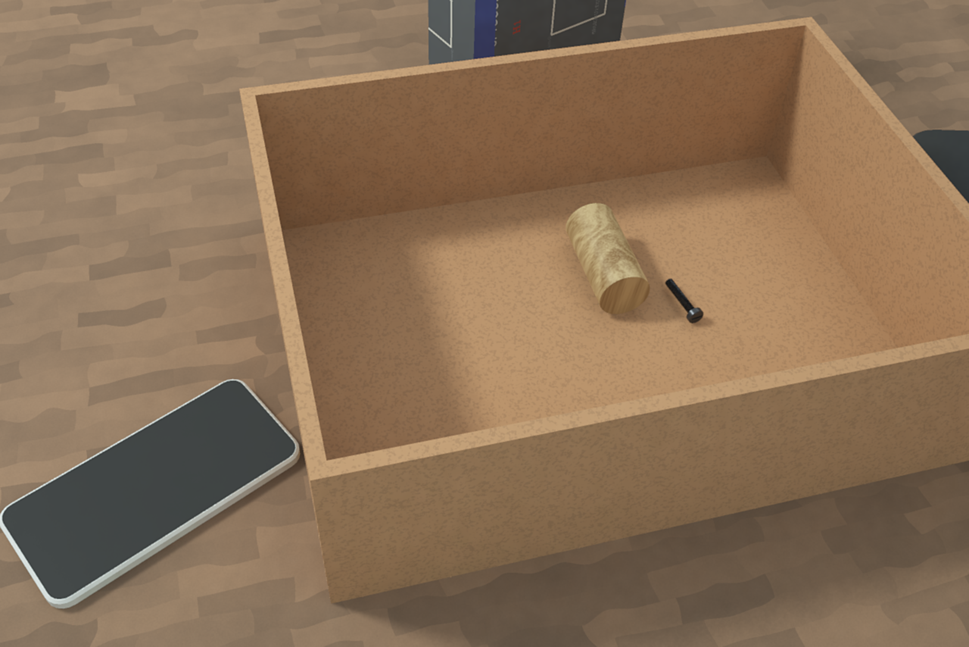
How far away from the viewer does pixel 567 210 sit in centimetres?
76.4

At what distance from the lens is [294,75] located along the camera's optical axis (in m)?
0.868

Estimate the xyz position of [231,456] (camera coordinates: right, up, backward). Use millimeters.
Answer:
(-148, -78, -605)

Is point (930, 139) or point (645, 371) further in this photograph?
point (930, 139)

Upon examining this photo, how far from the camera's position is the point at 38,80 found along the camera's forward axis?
0.852 m

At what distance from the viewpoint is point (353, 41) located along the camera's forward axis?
35.59 inches

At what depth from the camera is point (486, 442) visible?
0.482 m

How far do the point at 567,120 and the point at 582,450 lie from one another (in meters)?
0.306

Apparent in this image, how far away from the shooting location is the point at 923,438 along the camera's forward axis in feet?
1.944

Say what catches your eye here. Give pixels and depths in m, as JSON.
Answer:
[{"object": "cylinder", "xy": [607, 259], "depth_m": 0.683}]

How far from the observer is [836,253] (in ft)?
2.422

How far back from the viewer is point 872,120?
66.8 cm

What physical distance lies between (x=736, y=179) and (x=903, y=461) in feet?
0.889

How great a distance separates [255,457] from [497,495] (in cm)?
16.6

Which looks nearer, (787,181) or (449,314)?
(449,314)

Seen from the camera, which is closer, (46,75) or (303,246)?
(303,246)

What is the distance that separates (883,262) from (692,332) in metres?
0.134

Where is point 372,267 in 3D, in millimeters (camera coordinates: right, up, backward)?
(-78, 39, -718)
